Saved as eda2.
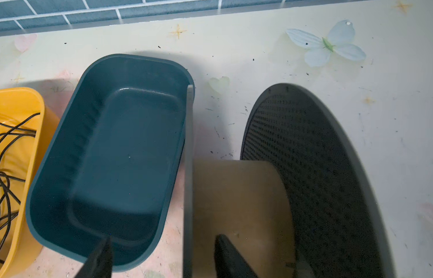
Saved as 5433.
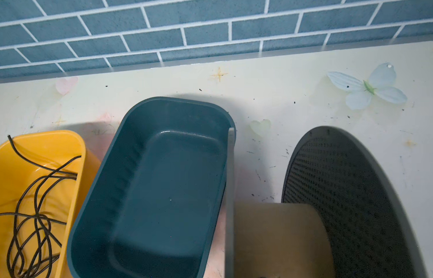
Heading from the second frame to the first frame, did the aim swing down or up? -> down
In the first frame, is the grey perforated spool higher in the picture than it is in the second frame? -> yes
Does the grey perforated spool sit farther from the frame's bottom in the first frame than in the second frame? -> yes
